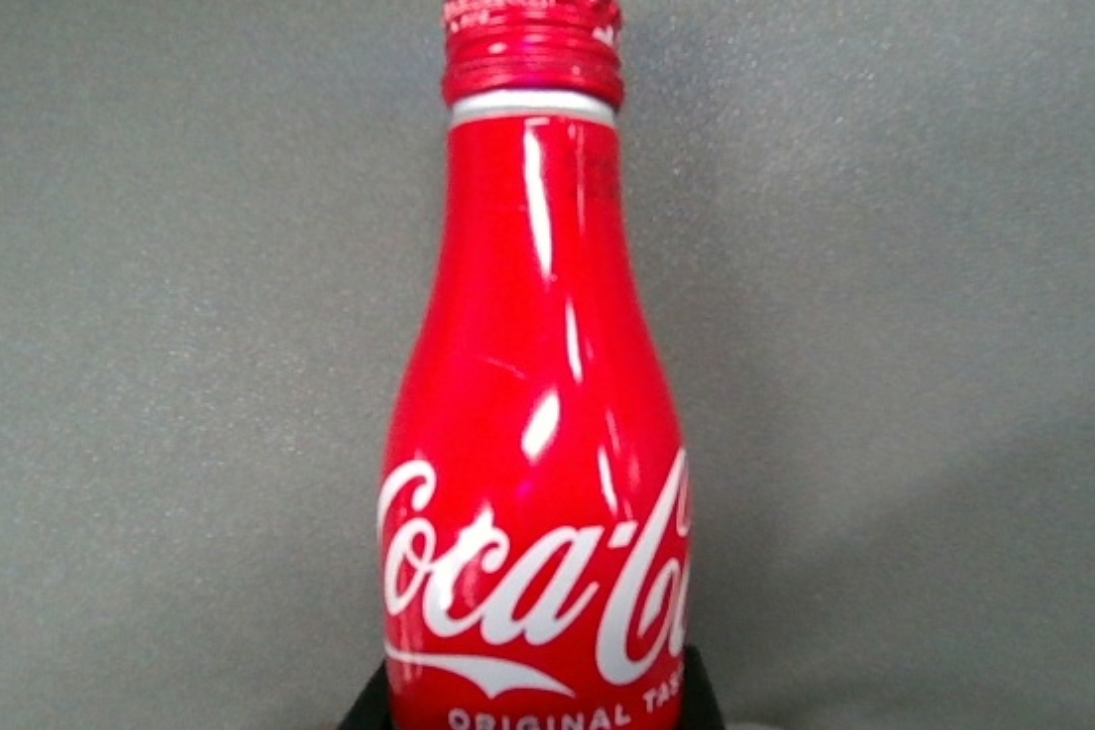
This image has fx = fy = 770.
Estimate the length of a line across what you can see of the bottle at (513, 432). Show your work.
Real span ≈ 4.2 cm
Edges: (391, 432), (679, 432)
Apparent span = 679 − 391 = 288 px
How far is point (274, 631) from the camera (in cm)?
16.4
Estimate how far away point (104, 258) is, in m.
0.157
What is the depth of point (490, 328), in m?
0.104
